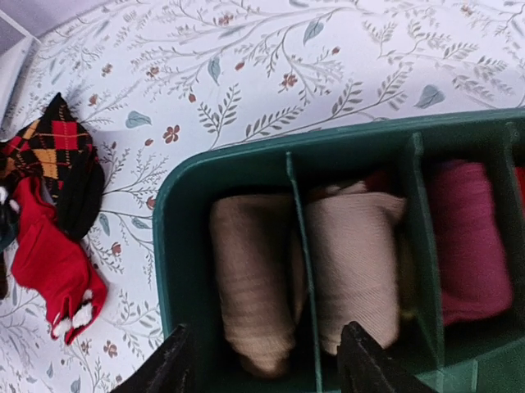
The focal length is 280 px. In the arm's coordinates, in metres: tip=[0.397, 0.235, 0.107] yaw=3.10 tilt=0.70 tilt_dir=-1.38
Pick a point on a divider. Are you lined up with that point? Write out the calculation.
Divider: pixel (290, 171)
Going straight down, the gripper lands at: (281, 318)
Offset right in the image ≈ 0.008 m
Offset up in the image ≈ 0.068 m
Image right, in the arm's axes = (cos(yaw), sin(yaw)) = (cos(3.10), sin(3.10)) = (-0.999, 0.042)
Image up, in the arm's axes = (-sin(yaw), cos(yaw)) = (-0.042, -0.999)
Move = offset right × image right + offset up × image up = 0.008 × (-0.999, 0.042) + 0.068 × (-0.042, -0.999) = (-0.011, -0.068) m
New position = tip + move = (0.397, 0.235) + (-0.011, -0.068) = (0.386, 0.167) m
Length of the move = √((-0.011)² + (-0.068)²) = 0.069 m
Lined up (within 0.02 m)? 0.069 ≥ 0.02, so no
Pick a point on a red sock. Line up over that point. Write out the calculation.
Red sock: pixel (52, 265)
Going straight down, the gripper lands at: (281, 318)
Offset right in the image ≈ -0.225 m
Offset up in the image ≈ 0.016 m
Image right, in the arm's axes = (cos(yaw), sin(yaw)) = (cos(3.10), sin(3.10)) = (-0.999, 0.042)
Image up, in the arm's axes = (-sin(yaw), cos(yaw)) = (-0.042, -0.999)
Move = offset right × image right + offset up × image up = -0.225 × (-0.999, 0.042) + 0.016 × (-0.042, -0.999) = (0.224, -0.025) m
New position = tip + move = (0.397, 0.235) + (0.224, -0.025) = (0.621, 0.210) m
Length of the move = √(0.224² + (-0.025)²) = 0.225 m
Lined up to begin with (within 0.02 m)? 0.225 ≥ 0.02, so no
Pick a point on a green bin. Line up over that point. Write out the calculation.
Green bin: pixel (274, 164)
Going straight down, the gripper lands at: (281, 318)
Offset right in the image ≈ 0.000 m
Offset up in the image ≈ 0.074 m
Image right, in the arm's axes = (cos(yaw), sin(yaw)) = (cos(3.10), sin(3.10)) = (-0.999, 0.042)
Image up, in the arm's axes = (-sin(yaw), cos(yaw)) = (-0.042, -0.999)
Move = offset right × image right + offset up × image up = 0.000 × (-0.999, 0.042) + 0.074 × (-0.042, -0.999) = (-0.003, -0.074) m
New position = tip + move = (0.397, 0.235) + (-0.003, -0.074) = (0.394, 0.161) m
Length of the move = √((-0.003)² + (-0.074)²) = 0.074 m
Lined up to begin with (within 0.02 m)? 0.074 ≥ 0.02, so no
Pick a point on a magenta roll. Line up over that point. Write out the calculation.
Magenta roll: pixel (477, 286)
Going straight down, the gripper lands at: (281, 318)
Offset right in the image ≈ 0.101 m
Offset up in the image ≈ 0.007 m
Image right, in the arm's axes = (cos(yaw), sin(yaw)) = (cos(3.10), sin(3.10)) = (-0.999, 0.042)
Image up, in the arm's axes = (-sin(yaw), cos(yaw)) = (-0.042, -0.999)
Move = offset right × image right + offset up × image up = 0.101 × (-0.999, 0.042) + 0.007 × (-0.042, -0.999) = (-0.101, -0.003) m
New position = tip + move = (0.397, 0.235) + (-0.101, -0.003) = (0.296, 0.232) m
Length of the move = √((-0.101)² + (-0.003)²) = 0.101 m
Lined up to begin with (within 0.02 m)? 0.101 ≥ 0.02, so no
